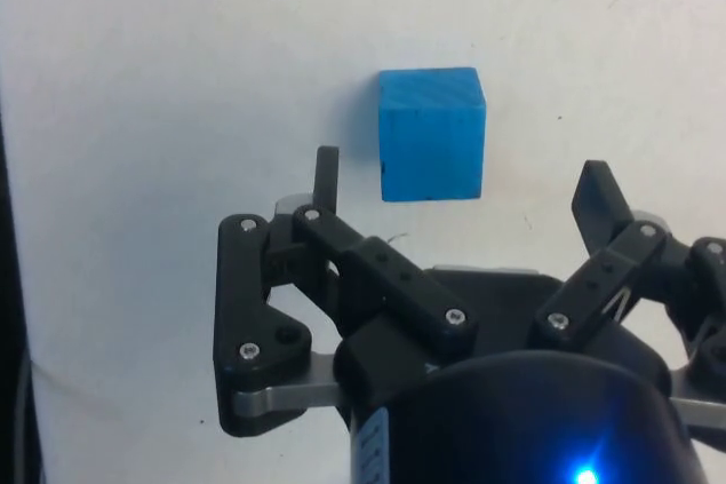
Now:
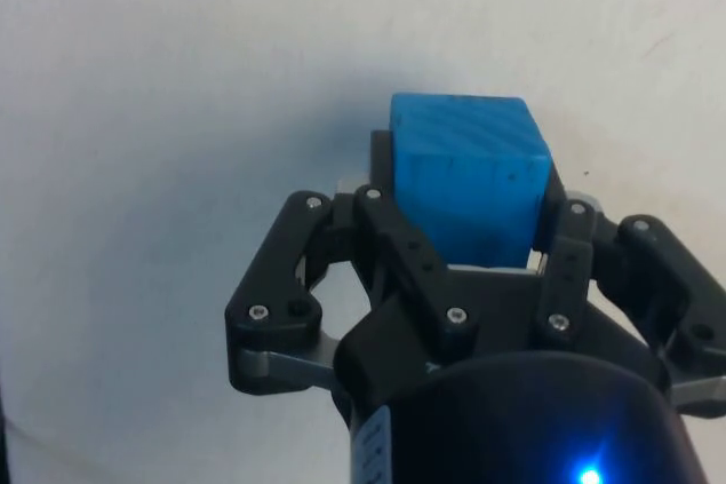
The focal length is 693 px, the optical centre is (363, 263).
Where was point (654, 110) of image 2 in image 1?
[620, 56]
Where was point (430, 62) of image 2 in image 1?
[413, 14]
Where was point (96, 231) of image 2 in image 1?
[113, 178]
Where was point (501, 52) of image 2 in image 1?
[477, 3]
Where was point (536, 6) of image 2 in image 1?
out of view
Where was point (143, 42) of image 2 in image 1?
[152, 0]
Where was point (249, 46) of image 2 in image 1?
[248, 1]
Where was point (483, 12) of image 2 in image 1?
out of view
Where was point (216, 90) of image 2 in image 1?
[219, 44]
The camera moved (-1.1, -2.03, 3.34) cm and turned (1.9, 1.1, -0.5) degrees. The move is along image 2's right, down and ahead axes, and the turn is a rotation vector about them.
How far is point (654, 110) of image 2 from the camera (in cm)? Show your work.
In image 1: (620, 56)
Lens distortion: small
With the camera's turn undone = (620, 56) rotated by (-1.9, -1.1, 0.5) degrees = (604, 84)
Shift in x = 604 - 654 = -50 px
Pixels from centre = 604 - 363 = 241 px
Depth = (focal length · move right - pixels from centre · move ahead) / shift = (693 · (-1.1) - 241 · 3.34) / (-50) = (-762.3 - 804.94) / (-50) = -1567.24 / (-50) = 31.3 cm
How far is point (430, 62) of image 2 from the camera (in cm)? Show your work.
In image 1: (413, 14)
Lens distortion: small
With the camera's turn undone = (413, 14) rotated by (-1.9, -1.1, 0.5) degrees = (401, 40)
Shift in x = 401 - 430 = -29 px
Pixels from centre = 401 - 363 = 38 px
Depth = (focal length · move right - pixels from centre · move ahead) / shift = (693 · (-1.1) - 38 · 3.34) / (-29) = (-762.3 - 126.92) / (-29) = -889.22 / (-29) = 30.7 cm
